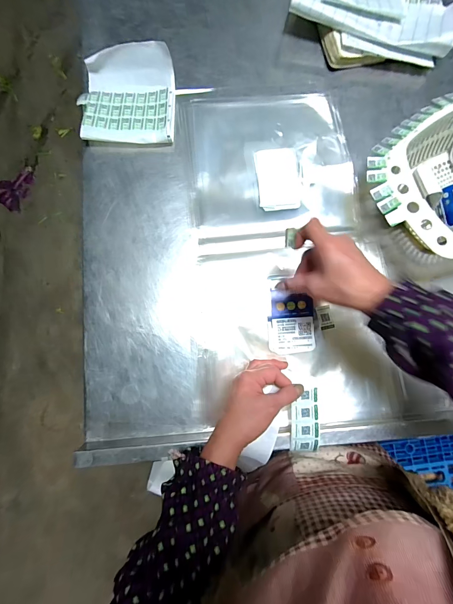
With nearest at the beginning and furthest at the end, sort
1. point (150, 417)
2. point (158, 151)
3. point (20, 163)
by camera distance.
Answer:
1. point (150, 417)
2. point (158, 151)
3. point (20, 163)

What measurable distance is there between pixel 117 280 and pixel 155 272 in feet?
0.198

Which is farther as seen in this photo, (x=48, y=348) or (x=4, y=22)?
(x=4, y=22)

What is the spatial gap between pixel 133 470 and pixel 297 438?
104.0 centimetres

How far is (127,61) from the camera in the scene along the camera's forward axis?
502 mm

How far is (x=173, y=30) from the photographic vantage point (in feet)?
1.755

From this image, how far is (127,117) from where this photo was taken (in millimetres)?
498

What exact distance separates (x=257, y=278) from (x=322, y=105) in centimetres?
32.2

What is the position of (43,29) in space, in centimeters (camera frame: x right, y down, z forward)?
(-93.9, -139.9, 151.8)

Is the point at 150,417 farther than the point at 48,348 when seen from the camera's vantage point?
No

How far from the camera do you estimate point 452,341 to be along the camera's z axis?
26.8 centimetres

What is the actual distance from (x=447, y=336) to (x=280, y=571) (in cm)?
24.3

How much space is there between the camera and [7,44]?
1407mm

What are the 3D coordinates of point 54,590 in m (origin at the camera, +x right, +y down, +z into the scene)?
(-0.594, 0.997, 1.023)

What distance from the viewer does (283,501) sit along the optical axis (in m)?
0.389

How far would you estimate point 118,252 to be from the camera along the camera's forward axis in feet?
1.552

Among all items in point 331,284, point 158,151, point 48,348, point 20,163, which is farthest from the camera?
point 20,163

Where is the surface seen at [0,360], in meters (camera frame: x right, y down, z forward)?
(-0.912, 0.235, 1.192)

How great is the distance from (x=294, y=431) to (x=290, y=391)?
2.45 inches

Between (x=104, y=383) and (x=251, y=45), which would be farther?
(x=251, y=45)

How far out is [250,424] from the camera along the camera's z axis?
0.344 m

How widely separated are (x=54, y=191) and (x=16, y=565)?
144.8 centimetres

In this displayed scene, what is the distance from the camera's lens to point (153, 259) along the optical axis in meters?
0.471
